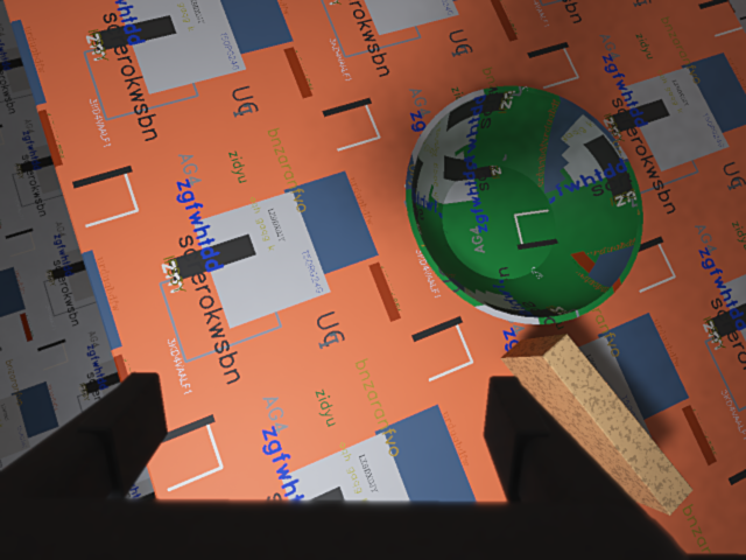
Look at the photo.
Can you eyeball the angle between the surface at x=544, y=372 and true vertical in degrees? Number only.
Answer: 0
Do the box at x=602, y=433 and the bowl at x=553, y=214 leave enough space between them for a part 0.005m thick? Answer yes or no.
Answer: yes
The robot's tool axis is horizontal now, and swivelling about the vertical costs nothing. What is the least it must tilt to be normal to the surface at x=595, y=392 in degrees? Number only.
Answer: 90
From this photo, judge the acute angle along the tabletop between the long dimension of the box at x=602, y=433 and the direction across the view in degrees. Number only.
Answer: 52
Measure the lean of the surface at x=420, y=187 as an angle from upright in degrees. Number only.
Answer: 33
